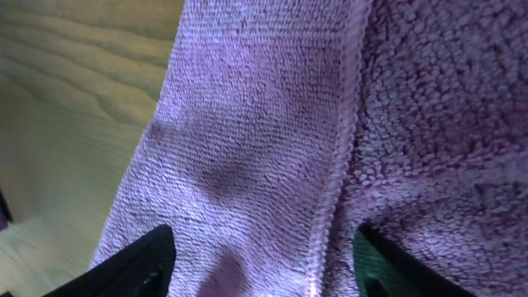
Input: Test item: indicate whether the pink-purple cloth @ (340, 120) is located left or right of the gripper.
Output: Right
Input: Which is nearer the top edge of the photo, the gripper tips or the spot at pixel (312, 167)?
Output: The spot at pixel (312, 167)
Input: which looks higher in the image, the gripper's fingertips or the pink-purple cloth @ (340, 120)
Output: The pink-purple cloth @ (340, 120)
